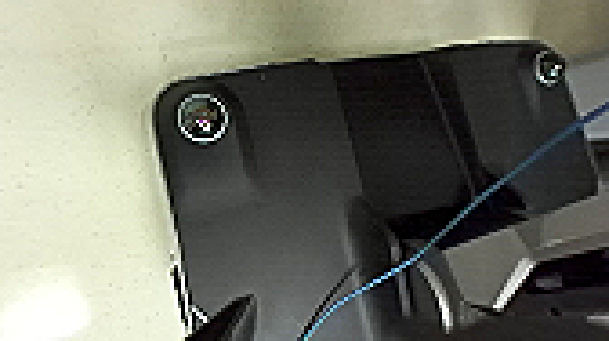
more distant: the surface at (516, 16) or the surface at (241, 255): surface at (516, 16)
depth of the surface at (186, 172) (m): 0.369
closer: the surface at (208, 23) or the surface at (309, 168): surface at (309, 168)
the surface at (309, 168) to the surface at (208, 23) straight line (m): 0.447
